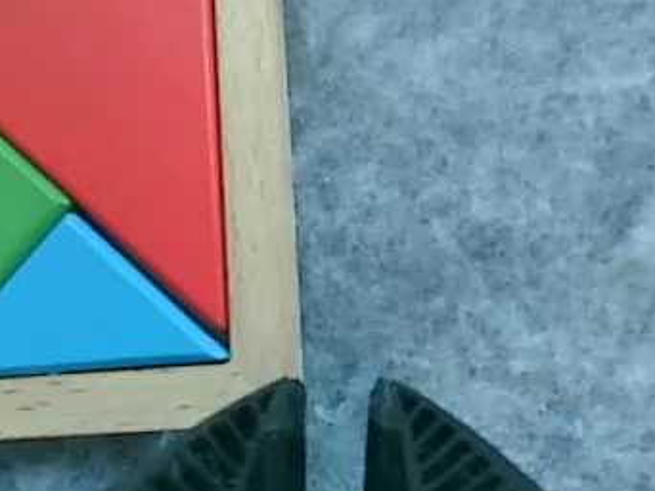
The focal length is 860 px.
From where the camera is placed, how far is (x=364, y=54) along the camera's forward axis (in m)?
0.15

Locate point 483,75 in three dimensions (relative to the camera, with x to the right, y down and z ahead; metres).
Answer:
(0.026, -0.028, 0.143)

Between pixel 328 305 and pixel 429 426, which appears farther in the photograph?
pixel 328 305

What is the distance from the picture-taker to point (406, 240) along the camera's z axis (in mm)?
142

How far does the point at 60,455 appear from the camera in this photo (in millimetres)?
144

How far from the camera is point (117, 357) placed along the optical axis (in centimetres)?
13.7

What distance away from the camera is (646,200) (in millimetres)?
137

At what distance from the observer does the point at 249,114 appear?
0.14 metres

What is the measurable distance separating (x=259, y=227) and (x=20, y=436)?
1.98 inches

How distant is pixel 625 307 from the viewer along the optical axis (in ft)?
0.45

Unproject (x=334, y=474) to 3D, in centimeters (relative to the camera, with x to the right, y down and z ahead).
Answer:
(0.1, 3.7, 13.9)

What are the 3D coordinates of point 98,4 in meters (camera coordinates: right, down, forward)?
(-0.038, -0.040, 0.144)

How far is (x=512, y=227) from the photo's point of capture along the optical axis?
0.14 meters

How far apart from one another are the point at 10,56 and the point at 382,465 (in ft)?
0.29

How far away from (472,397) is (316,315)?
2.8 centimetres

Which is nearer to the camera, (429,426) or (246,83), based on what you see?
(429,426)

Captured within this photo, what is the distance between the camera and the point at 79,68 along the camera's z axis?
14.3 cm

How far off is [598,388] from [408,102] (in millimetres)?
56

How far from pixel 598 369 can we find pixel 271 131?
0.212 ft

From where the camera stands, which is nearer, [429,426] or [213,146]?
[429,426]

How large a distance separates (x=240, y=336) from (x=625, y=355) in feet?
0.20
